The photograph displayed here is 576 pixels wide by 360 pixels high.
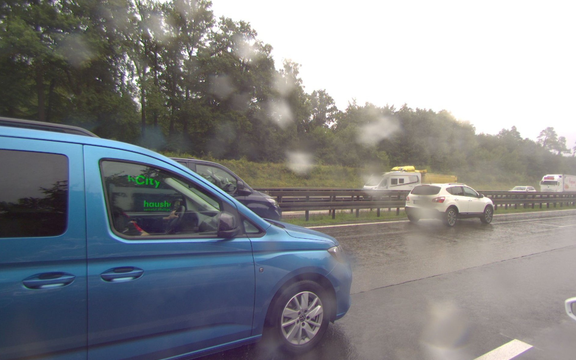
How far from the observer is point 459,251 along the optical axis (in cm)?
1155

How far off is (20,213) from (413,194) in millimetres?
11530

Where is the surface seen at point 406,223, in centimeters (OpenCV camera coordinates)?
(453, 162, 1137)

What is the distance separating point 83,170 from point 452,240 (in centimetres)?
1225

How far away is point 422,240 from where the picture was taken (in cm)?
1097

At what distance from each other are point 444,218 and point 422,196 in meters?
1.13

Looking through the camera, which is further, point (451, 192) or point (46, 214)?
point (451, 192)

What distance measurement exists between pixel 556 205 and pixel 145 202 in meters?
30.3

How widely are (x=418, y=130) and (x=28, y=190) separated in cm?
8052

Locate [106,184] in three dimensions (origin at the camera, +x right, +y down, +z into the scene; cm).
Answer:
(-120, 3, 198)

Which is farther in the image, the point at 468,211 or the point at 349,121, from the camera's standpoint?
the point at 349,121

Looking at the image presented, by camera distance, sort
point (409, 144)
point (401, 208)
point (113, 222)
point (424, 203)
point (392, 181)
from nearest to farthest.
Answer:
point (113, 222) < point (424, 203) < point (401, 208) < point (392, 181) < point (409, 144)

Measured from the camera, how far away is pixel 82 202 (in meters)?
1.92

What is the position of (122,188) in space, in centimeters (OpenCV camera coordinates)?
(-110, 5, 200)

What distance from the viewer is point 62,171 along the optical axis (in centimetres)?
194

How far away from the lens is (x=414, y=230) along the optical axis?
445 inches

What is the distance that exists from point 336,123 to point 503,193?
174 ft

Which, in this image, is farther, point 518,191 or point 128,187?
point 518,191

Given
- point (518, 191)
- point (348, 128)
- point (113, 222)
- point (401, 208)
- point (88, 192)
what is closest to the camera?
point (88, 192)

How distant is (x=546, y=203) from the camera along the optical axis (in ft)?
77.6

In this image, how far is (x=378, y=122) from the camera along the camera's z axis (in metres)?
70.7

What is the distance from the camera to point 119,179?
6.64 ft

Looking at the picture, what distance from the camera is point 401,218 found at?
1242cm
